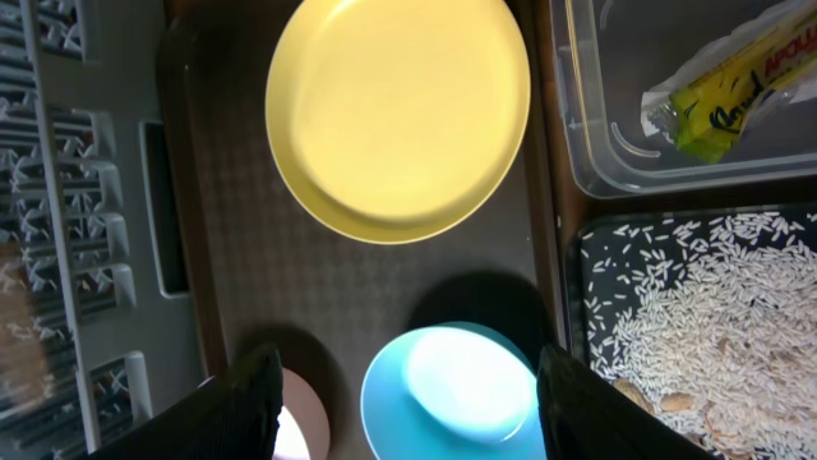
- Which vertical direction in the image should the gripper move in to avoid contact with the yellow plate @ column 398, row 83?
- down
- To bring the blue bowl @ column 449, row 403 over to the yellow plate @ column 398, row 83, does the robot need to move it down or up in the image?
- up
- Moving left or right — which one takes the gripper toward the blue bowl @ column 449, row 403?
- right
